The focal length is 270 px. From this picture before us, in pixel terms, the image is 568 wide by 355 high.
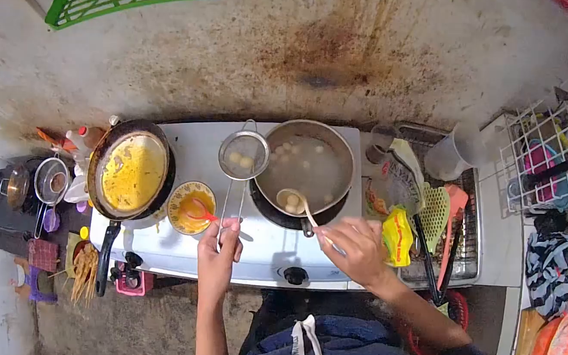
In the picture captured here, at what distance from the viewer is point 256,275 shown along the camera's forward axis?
58.3cm

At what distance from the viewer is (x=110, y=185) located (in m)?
0.582

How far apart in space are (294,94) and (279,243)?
34.9cm

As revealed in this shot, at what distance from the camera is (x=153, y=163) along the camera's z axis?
0.603 meters

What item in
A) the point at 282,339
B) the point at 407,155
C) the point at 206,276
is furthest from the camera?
the point at 407,155

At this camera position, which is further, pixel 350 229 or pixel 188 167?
pixel 188 167

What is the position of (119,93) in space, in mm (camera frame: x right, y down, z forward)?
(-448, -242, 598)

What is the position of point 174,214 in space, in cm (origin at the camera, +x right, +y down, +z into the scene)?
(-24.0, 7.6, 54.1)

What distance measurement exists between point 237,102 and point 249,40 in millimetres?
231

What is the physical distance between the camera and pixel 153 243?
0.579 metres

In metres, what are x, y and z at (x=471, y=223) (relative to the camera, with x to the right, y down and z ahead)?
(0.559, 0.121, 0.637)

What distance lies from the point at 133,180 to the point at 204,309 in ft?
1.406

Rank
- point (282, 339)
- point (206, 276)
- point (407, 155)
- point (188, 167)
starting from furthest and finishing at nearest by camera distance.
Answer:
point (188, 167), point (407, 155), point (282, 339), point (206, 276)

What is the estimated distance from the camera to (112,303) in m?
1.173

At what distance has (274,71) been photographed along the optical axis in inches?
21.28

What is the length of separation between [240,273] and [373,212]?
0.368 m

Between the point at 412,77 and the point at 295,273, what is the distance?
0.509 metres

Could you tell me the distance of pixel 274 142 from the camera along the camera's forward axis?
595 mm

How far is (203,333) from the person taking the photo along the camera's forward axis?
0.987 feet

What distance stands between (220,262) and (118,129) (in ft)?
1.760

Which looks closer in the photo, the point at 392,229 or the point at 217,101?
the point at 392,229

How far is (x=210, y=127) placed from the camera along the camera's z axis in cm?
69.6
